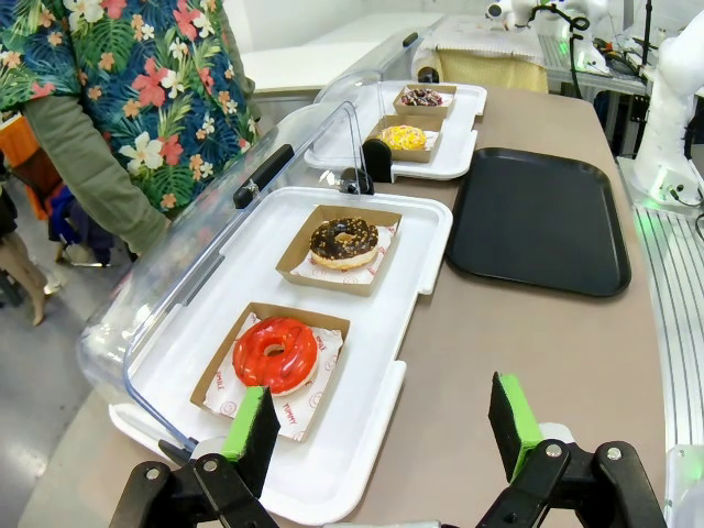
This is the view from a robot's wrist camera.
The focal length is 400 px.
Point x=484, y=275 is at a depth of 49.0 cm.
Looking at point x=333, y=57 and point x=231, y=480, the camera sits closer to point x=231, y=480.
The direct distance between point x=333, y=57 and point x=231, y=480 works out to 157.1 cm.
